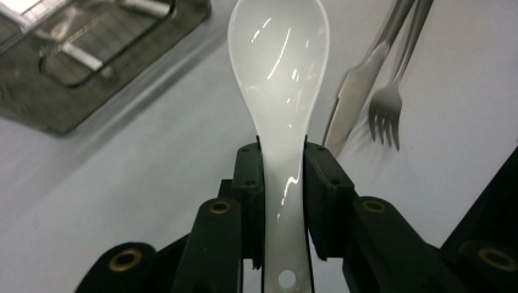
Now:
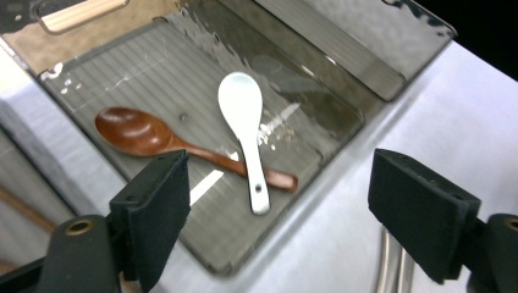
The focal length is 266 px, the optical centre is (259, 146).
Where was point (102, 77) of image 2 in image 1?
out of view
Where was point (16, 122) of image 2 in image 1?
out of view
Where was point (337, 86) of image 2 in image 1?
out of view
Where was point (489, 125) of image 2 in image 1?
out of view
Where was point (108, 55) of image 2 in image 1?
out of view
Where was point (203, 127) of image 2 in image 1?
out of view
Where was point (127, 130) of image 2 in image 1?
out of view
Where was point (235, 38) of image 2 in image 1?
out of view
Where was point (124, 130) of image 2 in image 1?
out of view
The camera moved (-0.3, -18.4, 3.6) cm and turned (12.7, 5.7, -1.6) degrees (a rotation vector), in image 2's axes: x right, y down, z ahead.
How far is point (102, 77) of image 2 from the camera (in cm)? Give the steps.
Match in image 1: out of view, so can't triangulate
Depth ≈ 26.5 cm
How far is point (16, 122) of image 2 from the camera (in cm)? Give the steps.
Match in image 1: out of view, so can't triangulate
Depth ≈ 23.2 cm
